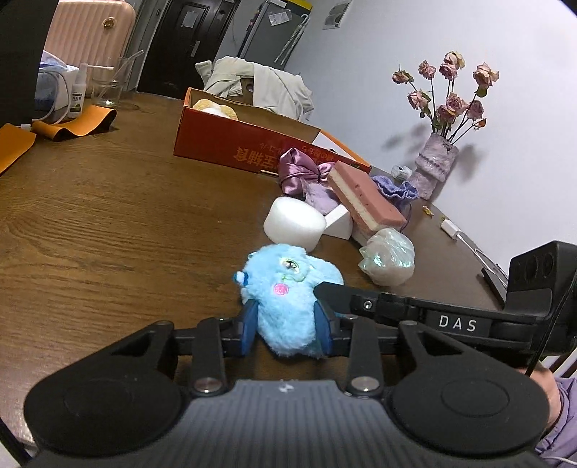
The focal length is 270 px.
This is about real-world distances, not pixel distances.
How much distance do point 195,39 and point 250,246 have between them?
4.835 metres

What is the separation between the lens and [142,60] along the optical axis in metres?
3.230

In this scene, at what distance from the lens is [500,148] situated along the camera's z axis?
2.214ft

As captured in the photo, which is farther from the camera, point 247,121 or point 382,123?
point 382,123

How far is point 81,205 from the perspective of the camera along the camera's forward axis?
18.5cm

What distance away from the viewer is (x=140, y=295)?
0.152 metres

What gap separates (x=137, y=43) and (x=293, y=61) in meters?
2.430

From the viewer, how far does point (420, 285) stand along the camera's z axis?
0.326 m

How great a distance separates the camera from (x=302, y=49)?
2.320 metres

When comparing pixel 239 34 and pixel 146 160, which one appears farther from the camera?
pixel 239 34

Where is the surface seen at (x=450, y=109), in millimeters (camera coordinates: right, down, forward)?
(528, -424, 678)

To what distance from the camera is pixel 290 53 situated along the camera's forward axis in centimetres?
258.3

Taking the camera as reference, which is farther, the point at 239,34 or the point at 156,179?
the point at 239,34

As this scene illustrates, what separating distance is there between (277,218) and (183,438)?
0.746 feet

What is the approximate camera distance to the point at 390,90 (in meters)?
1.200

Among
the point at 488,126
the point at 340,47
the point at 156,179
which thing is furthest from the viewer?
the point at 340,47

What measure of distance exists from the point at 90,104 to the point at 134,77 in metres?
4.314

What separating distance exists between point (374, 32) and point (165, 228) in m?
1.892

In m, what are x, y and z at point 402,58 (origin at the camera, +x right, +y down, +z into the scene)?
(0.624, -0.987, 1.114)

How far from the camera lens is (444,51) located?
859 millimetres

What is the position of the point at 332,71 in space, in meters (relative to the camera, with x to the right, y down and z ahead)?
(0.345, -1.296, 1.752)

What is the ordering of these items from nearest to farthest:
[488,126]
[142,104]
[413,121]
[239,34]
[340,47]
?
1. [142,104]
2. [488,126]
3. [413,121]
4. [340,47]
5. [239,34]

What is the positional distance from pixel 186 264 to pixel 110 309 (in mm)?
71
